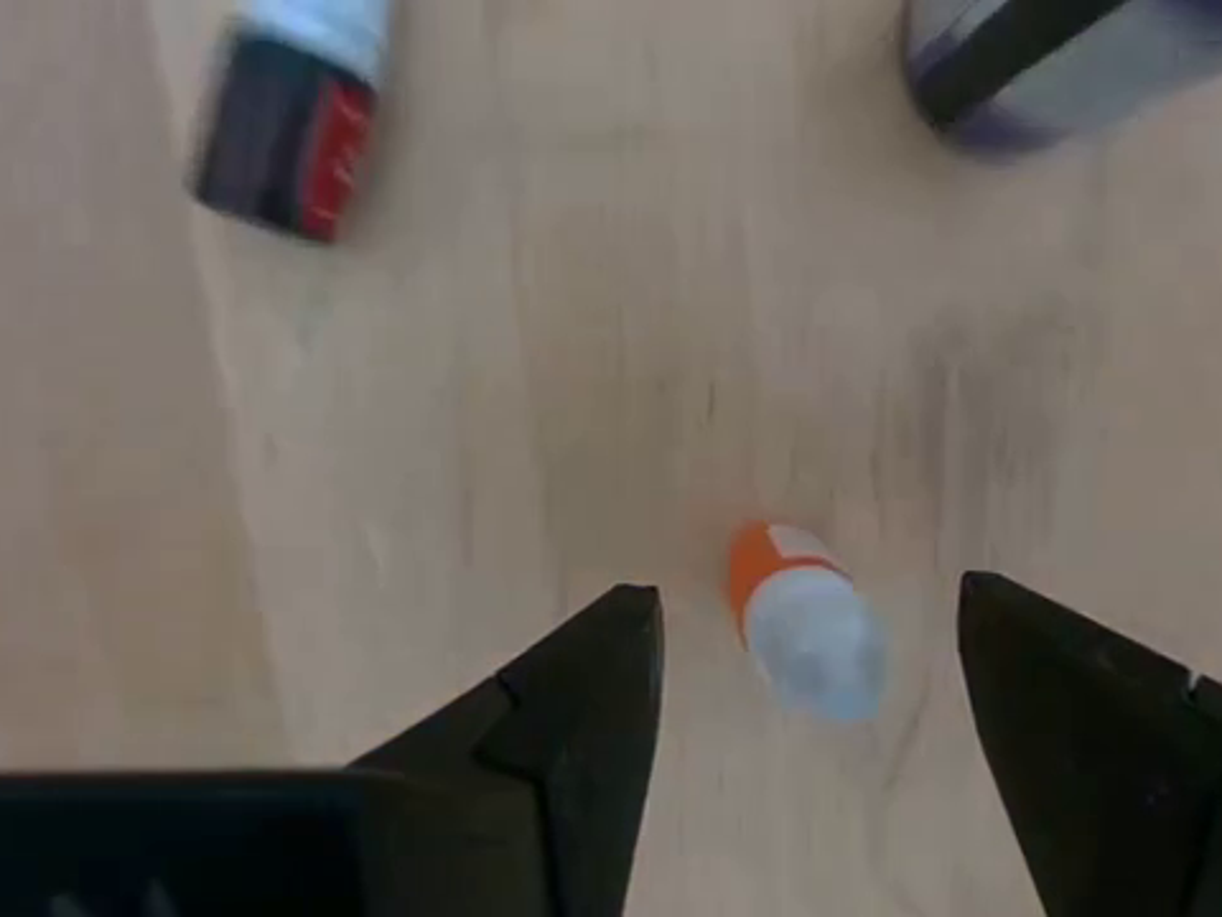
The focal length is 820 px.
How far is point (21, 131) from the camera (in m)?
0.110
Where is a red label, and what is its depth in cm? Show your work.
Location: (350, 103)
Edges: (315, 235), (351, 89)
Size in the image = sqrt((351 - 315)^2 + (235 - 89)^2) = 150 px
Physical size: about 2.0 cm
Distance from the camera = focal length * physical size / size in the image = 820 * 2.0 / 150 = 10.9 cm
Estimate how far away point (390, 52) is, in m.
0.113
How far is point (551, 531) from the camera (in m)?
0.127
